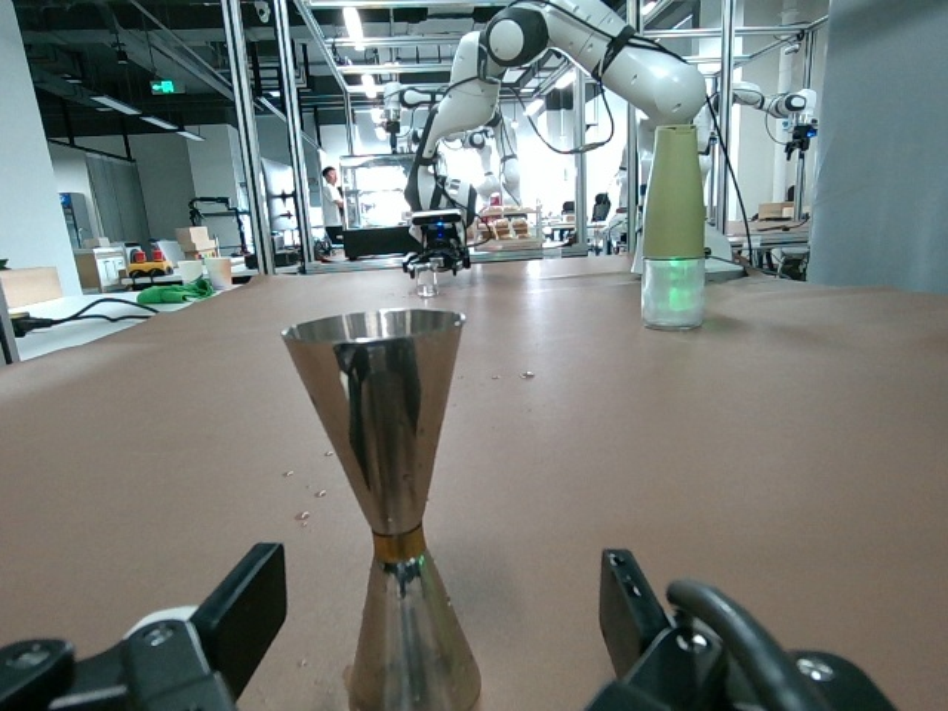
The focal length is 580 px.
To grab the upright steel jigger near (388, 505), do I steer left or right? Going by the photo, left.
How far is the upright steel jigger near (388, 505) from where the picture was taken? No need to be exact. 16 centimeters from the camera.
